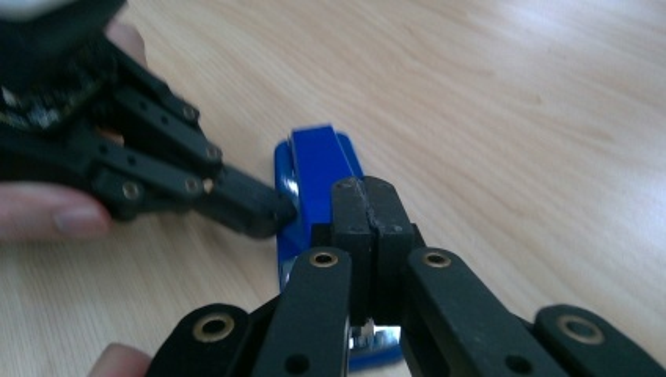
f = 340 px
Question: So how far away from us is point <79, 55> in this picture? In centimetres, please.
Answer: Approximately 13 cm.

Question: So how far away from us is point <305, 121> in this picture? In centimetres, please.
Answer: Approximately 24 cm.

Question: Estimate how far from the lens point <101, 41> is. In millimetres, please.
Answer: Approximately 142 mm.

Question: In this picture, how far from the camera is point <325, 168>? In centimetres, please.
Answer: Approximately 17 cm.

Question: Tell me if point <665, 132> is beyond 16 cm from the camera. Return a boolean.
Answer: True

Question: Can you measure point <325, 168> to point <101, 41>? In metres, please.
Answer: Approximately 0.11 m.

